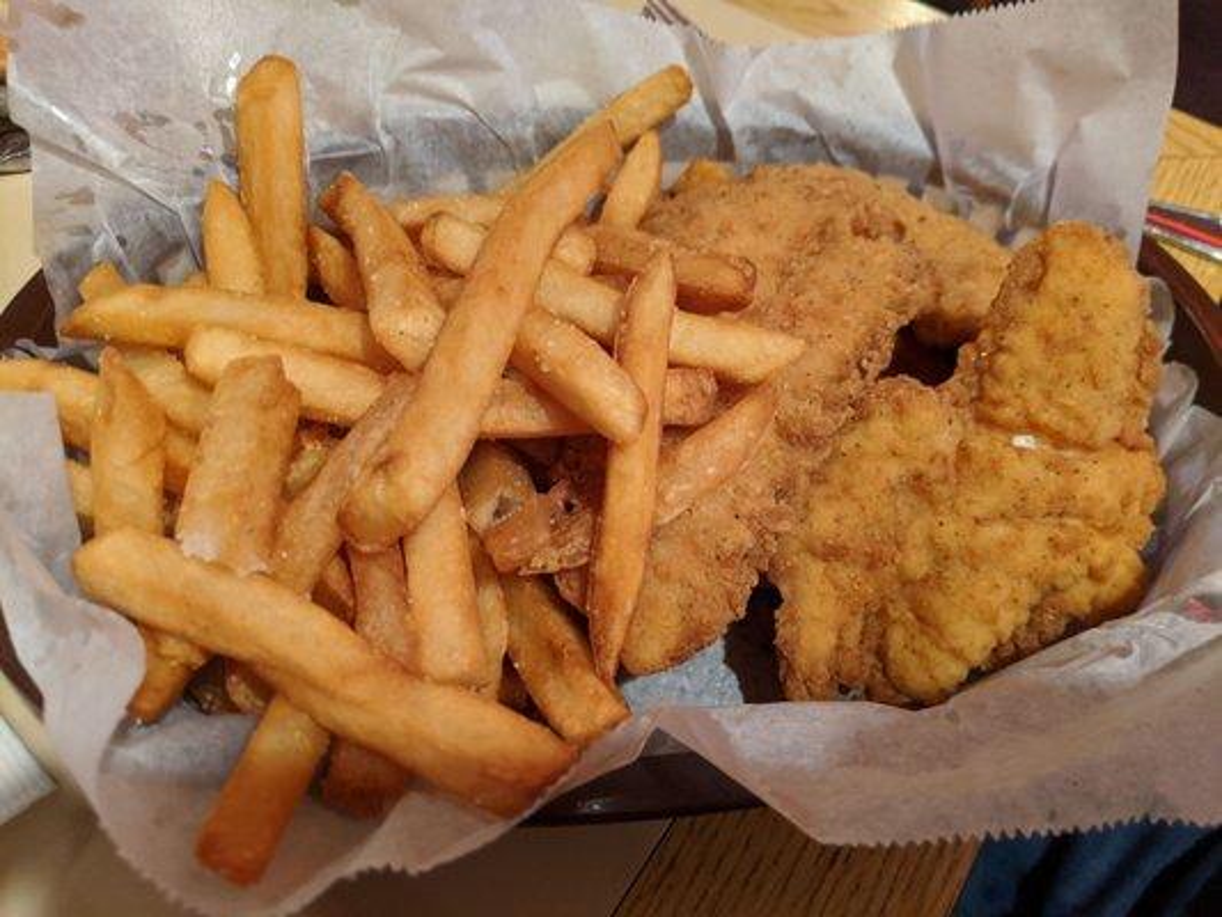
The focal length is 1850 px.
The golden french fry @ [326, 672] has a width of 0.015 metres.
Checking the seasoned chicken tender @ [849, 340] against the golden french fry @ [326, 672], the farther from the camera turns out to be the seasoned chicken tender.
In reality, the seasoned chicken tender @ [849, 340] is 0.055 metres wide.
